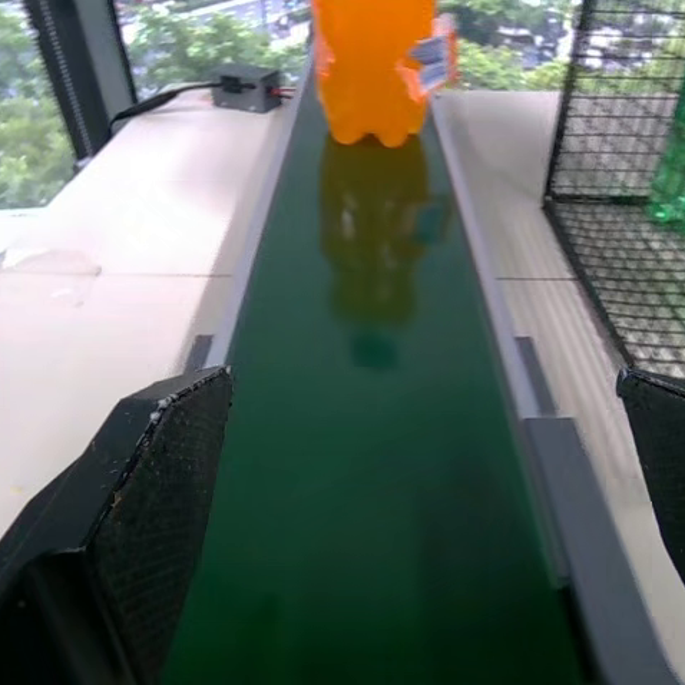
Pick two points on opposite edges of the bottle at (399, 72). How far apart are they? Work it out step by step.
Real span ≈ 7.7 cm
Opposite edges: (317, 72), (453, 72)
Apparent span = 453 - 317 = 136 px
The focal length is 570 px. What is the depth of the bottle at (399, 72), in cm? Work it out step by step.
Distance from the camera = focal length * real span / apparent span = 570 * 7.7 / 136 = 32.3 cm
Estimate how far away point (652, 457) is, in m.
0.090
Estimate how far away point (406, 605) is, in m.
0.114
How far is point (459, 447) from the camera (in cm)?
14.7
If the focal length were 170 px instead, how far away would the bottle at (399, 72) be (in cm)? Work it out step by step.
Distance from the camera = focal length * real span / apparent span = 170 * 7.7 / 136 = 9.6 cm
